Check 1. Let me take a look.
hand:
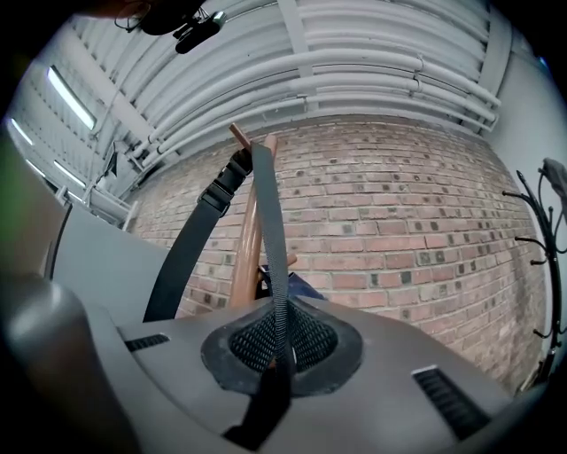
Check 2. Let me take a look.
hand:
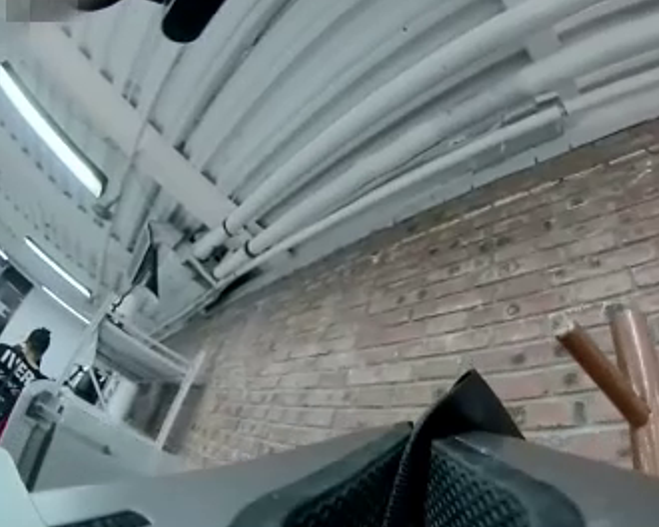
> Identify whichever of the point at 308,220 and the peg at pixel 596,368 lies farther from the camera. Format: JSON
{"answer": "point at 308,220"}
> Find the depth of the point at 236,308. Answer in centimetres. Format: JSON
{"answer_cm": 212.1}
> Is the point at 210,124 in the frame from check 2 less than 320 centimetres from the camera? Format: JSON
{"answer": true}
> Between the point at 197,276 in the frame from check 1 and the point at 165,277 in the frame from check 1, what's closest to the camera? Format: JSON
{"answer": "point at 165,277 in the frame from check 1"}
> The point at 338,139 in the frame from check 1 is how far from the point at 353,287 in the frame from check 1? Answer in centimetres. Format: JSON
{"answer_cm": 75.4}
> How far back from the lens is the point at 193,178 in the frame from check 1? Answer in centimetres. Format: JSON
{"answer_cm": 89.4}
